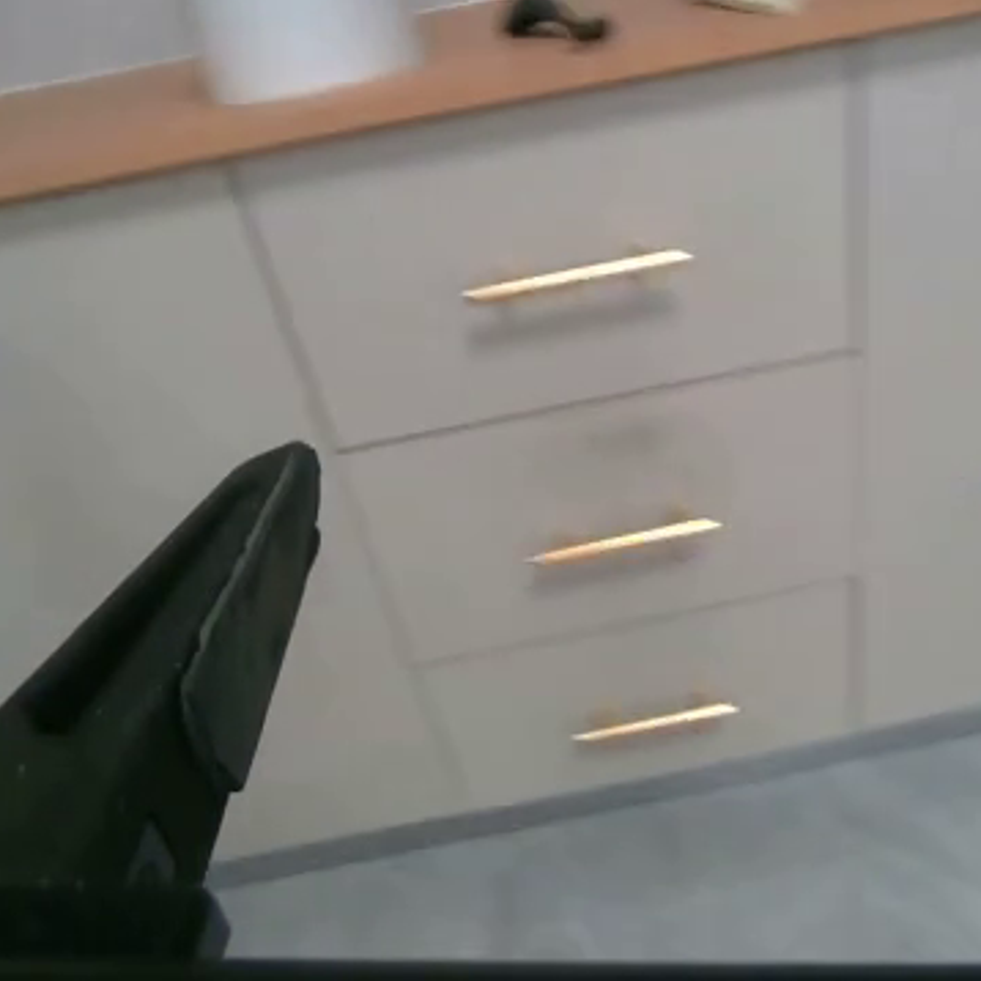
If we cropped this photo down to only its right half, would the gold handle still be in it?
A: yes
B: no

A

If a grasp were aimed at the exact centre of this view, on which side of the gripper would the gold handle be, right or left?
A: right
B: left

A

